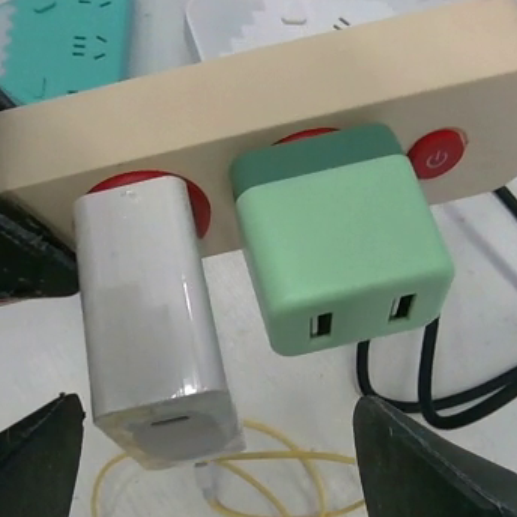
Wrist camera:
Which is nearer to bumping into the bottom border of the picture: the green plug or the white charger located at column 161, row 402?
the white charger
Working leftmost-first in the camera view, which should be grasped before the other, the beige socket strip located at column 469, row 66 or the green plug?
the green plug
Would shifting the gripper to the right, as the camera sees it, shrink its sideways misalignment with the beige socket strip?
yes
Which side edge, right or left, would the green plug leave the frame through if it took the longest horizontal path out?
left
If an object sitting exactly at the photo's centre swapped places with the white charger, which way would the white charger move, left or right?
right
